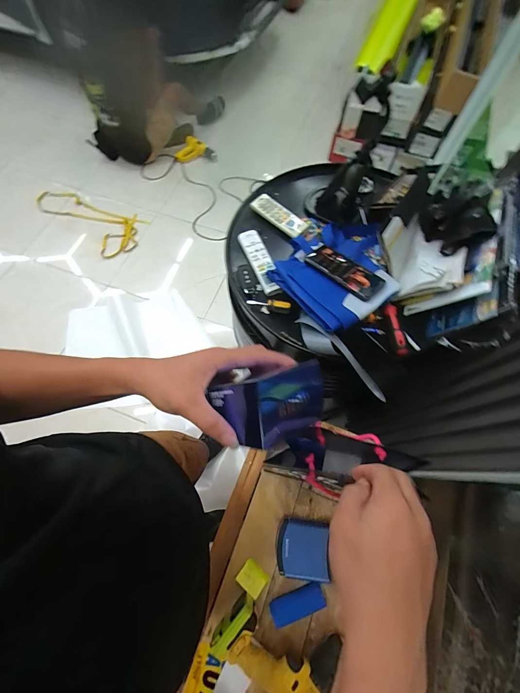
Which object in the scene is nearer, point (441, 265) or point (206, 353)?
point (206, 353)

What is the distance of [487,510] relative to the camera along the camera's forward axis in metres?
0.72

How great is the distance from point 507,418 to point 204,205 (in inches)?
74.38

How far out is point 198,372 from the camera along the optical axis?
0.983 feet

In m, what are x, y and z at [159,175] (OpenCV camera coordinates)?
(-0.692, -1.180, 2.036)

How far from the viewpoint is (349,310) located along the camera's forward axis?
1.874 feet

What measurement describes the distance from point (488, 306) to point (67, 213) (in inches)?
95.70

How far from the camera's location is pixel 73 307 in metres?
1.77

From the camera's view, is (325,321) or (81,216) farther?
(81,216)

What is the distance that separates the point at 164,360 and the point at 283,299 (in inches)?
15.18

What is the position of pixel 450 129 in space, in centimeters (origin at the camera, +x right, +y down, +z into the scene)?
(98.3, -112.3, 152.6)

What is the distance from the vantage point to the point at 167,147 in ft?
6.67

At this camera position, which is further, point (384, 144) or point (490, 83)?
point (384, 144)

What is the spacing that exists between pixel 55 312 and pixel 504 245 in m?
2.05

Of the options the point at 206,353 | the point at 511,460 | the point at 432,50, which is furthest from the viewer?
the point at 432,50

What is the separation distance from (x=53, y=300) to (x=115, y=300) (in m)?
0.39

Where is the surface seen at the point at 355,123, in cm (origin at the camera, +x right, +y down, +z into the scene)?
(56.0, -131.3, 174.1)

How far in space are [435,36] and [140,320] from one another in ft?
8.21

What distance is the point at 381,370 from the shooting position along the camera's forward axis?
0.66 meters

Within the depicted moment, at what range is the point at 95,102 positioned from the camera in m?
1.81

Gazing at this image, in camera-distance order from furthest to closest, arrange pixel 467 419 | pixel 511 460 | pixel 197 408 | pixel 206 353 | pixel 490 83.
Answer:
pixel 490 83 → pixel 467 419 → pixel 511 460 → pixel 206 353 → pixel 197 408

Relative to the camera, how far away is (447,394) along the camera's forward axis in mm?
649

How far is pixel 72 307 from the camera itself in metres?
1.78
